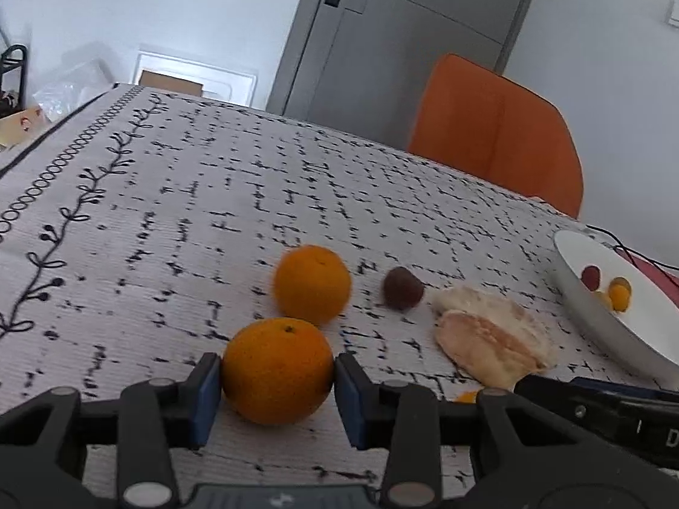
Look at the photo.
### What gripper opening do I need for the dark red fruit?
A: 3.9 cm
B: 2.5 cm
B: 2.5 cm

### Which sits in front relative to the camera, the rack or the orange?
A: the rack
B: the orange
B: the orange

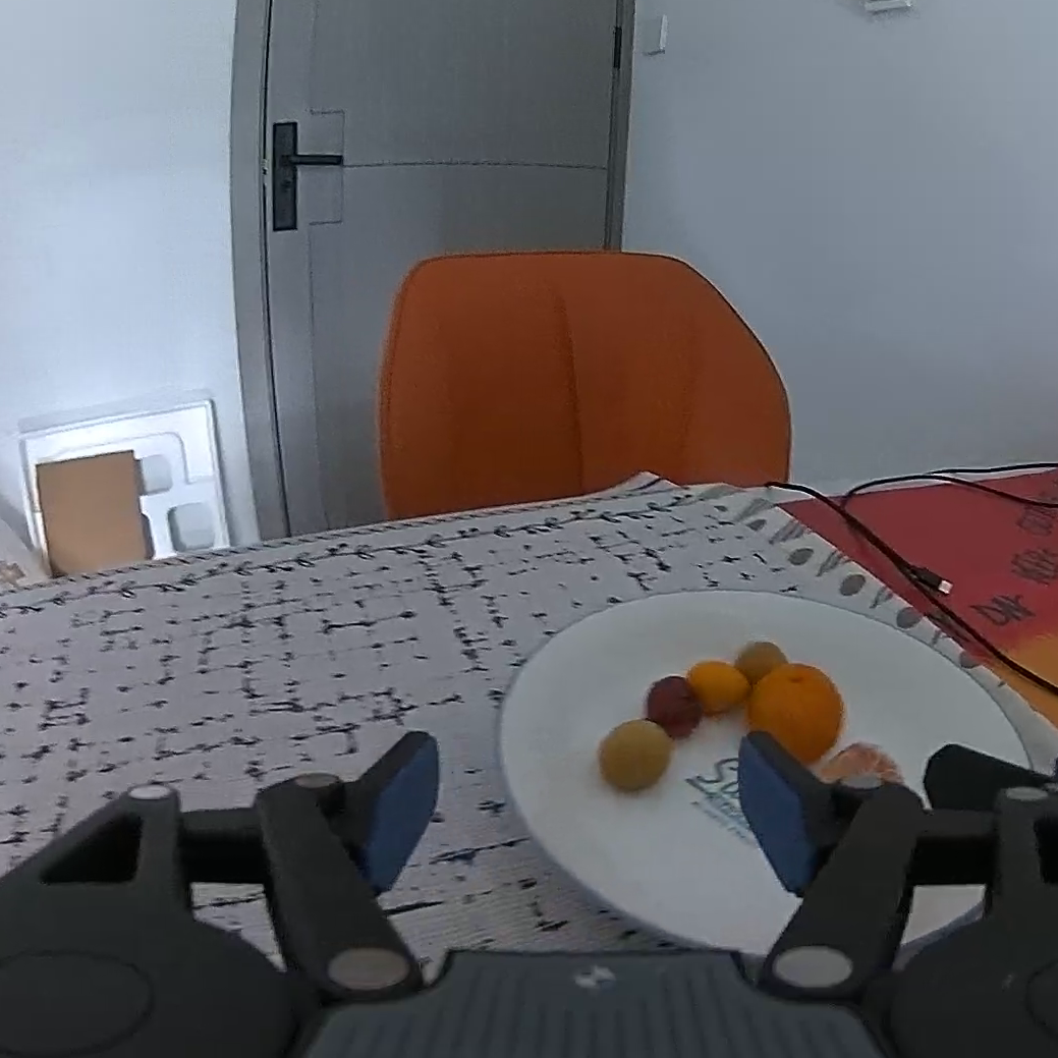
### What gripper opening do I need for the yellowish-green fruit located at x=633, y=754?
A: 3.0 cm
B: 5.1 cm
A: 3.0 cm

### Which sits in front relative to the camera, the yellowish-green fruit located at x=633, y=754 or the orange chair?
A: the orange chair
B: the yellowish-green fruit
B: the yellowish-green fruit

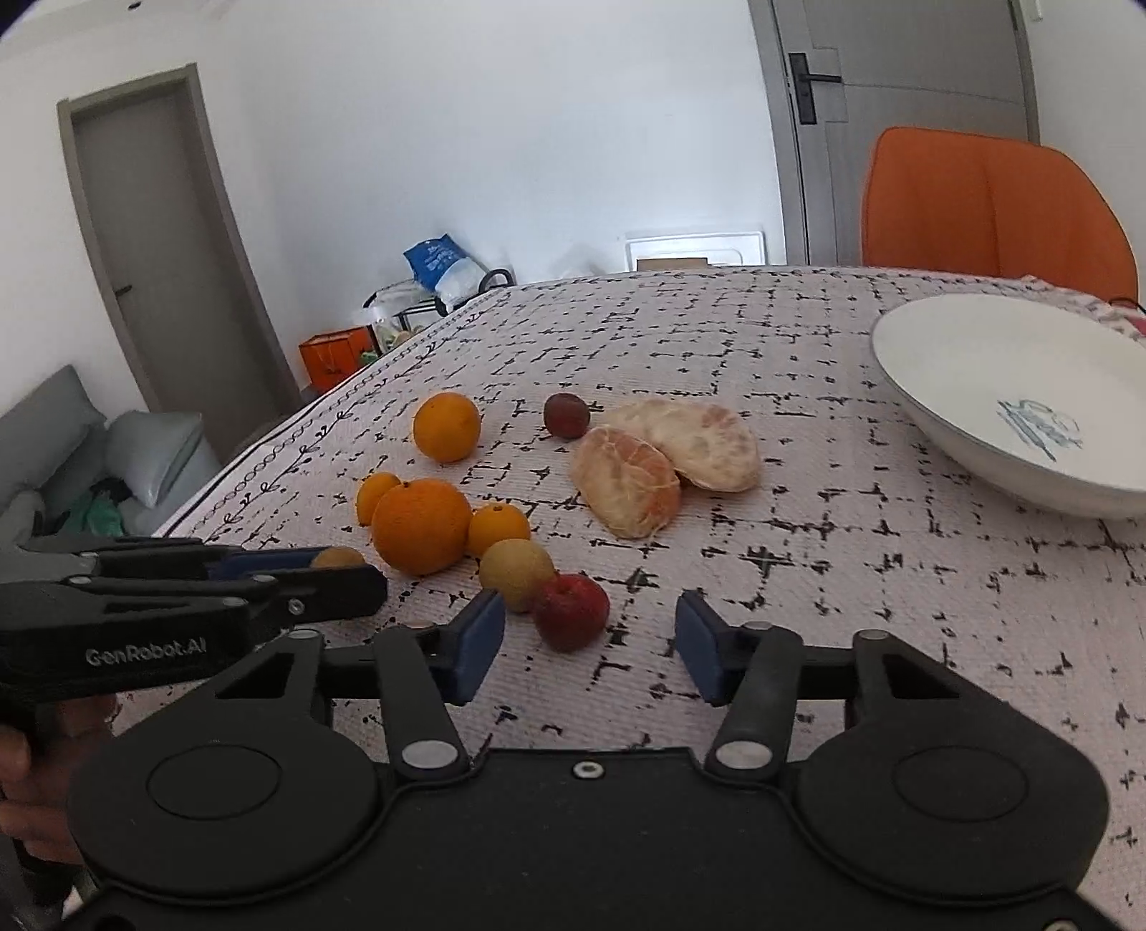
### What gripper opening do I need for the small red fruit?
2.5 cm

